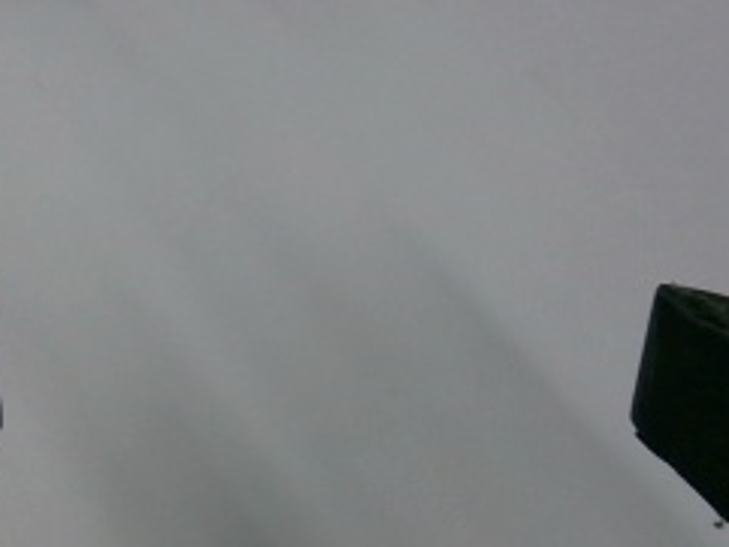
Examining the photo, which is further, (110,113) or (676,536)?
(110,113)

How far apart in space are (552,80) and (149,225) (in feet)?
0.550

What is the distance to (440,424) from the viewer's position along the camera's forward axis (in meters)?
0.198

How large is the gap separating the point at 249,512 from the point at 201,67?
0.158m

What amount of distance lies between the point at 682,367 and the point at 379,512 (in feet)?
0.377

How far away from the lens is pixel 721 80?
291 mm

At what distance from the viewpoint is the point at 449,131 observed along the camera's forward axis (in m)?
0.249

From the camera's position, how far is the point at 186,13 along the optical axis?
0.249 meters

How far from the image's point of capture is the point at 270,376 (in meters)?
0.193

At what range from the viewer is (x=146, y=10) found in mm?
246

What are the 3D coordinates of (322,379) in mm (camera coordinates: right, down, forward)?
(-13, 31, 196)

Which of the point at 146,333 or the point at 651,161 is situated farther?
the point at 651,161

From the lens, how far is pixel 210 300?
0.199 m

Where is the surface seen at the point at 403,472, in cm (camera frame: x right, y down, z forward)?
(1.0, 5.6, 19.0)

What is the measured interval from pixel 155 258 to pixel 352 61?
0.112 m

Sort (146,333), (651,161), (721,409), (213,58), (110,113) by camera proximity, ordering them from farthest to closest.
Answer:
(651,161) → (213,58) → (110,113) → (146,333) → (721,409)

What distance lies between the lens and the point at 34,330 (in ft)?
0.599

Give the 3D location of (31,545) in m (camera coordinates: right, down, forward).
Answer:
(-0.085, 0.071, 0.159)

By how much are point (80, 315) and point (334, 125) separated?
0.368 ft

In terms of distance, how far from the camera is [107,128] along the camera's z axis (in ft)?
0.717

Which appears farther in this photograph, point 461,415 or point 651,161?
point 651,161

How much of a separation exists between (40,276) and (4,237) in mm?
19

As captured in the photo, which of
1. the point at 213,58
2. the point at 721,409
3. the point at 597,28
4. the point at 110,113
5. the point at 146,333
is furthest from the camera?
the point at 597,28
